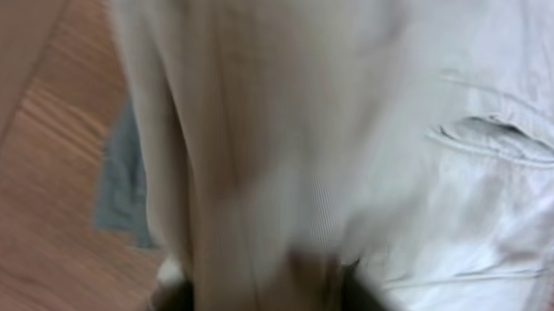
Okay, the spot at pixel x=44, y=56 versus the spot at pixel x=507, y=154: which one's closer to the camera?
The spot at pixel x=507, y=154

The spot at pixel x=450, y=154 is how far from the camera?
Approximately 9.3 inches

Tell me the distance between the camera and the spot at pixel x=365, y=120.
Approximately 9.1 inches

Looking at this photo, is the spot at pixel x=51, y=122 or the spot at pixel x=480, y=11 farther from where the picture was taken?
The spot at pixel x=51, y=122

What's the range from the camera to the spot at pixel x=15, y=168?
Approximately 11.9 inches

